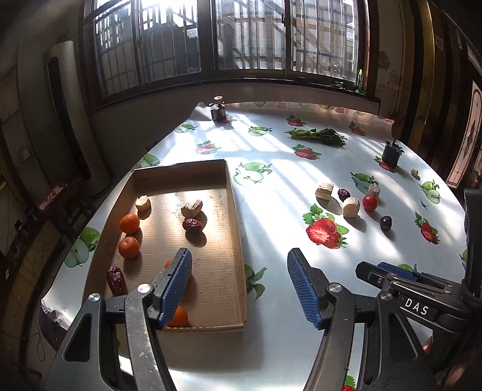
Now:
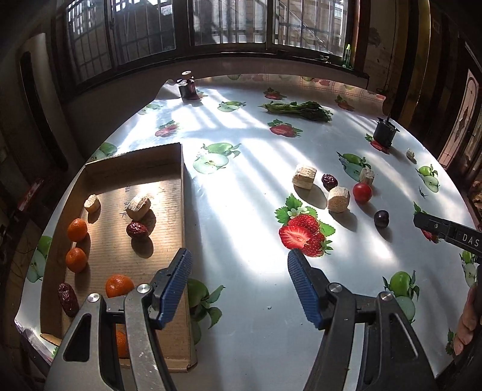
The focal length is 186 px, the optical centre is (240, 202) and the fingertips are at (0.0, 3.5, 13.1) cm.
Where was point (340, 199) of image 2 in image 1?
[352, 206]
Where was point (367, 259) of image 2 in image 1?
[375, 252]
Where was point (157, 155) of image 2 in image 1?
[203, 169]
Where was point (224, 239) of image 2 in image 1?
[263, 235]
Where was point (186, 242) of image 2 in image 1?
[235, 236]
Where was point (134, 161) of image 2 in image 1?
[180, 172]
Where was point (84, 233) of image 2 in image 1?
[137, 226]
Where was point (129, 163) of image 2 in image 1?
[175, 173]
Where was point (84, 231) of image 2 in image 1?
[137, 224]
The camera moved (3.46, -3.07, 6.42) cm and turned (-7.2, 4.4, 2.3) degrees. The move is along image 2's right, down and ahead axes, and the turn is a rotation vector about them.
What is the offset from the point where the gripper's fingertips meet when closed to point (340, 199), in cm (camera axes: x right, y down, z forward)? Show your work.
Same point in image 1: (352, 206)
Lens distortion: large, but it mostly cancels out here
Corrected for the turn = (352, 206) rotated by (7.2, -4.4, -2.3) degrees = (334, 179)
Shift in y = 179 - 199 = -20 px
Pixels from centre = 179 - 202 = -23 px
Depth = (focal length * move down - pixels from centre * move ahead) / shift = (186 * (-3.07) - (-23) * 6.42) / (-20) = (-571.02 - (-147.66)) / (-20) = -423.36 / (-20) = 21.2 cm
Right of the camera ~ 12.8 cm
Down from the camera ~ -0.4 cm
From the fingertips = (right, down, depth) - fingertips = (12.8, -0.4, 21.2) - (0.0, 3.5, 13.1) = (12.8, -3.9, 8.1) cm
Between the fingers? no
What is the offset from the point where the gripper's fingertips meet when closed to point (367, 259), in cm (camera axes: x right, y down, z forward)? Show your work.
Same point in image 1: (375, 252)
Lens distortion: large, but it mostly cancels out here
Corrected for the turn = (375, 252) rotated by (7.2, -4.4, -2.3) degrees = (353, 221)
Shift in y = 221 - 259 = -38 px
Pixels from centre = 221 - 202 = 19 px
Depth = (focal length * move down - pixels from centre * move ahead) / shift = (186 * (-3.07) - 19 * 6.42) / (-38) = (-571.02 - 121.98) / (-38) = -693 / (-38) = 18.2 cm
Right of the camera ~ 15.8 cm
Down from the camera ~ 7.1 cm
From the fingertips = (right, down, depth) - fingertips = (15.8, 7.1, 18.2) - (0.0, 3.5, 13.1) = (15.8, 3.6, 5.1) cm
Between the fingers? no
